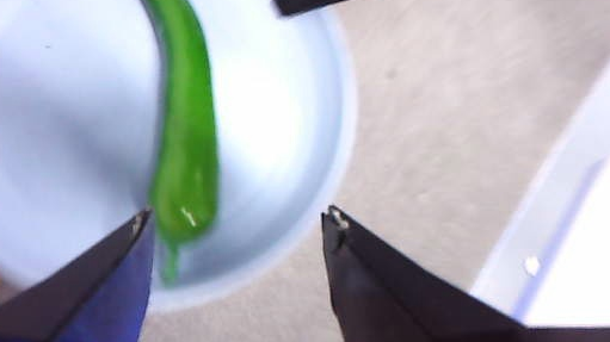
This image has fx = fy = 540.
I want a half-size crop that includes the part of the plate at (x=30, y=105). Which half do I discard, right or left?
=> Right.
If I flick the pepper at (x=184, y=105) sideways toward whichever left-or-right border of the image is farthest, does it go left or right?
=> Right.
